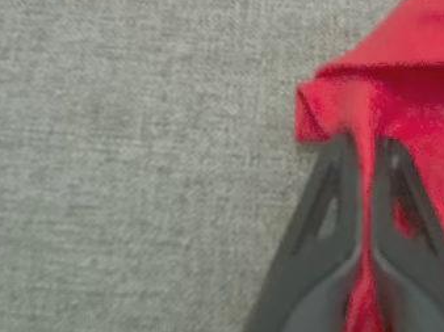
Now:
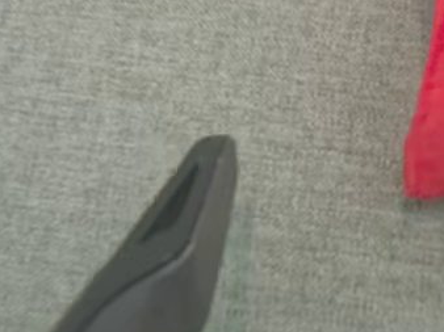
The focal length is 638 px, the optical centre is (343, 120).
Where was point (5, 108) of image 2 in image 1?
out of view
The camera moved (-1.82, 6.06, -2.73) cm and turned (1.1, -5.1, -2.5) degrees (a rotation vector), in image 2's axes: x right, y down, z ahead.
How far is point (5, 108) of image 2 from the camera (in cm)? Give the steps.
In image 1: out of view, so can't triangulate
Estimated depth: about 12.7 cm
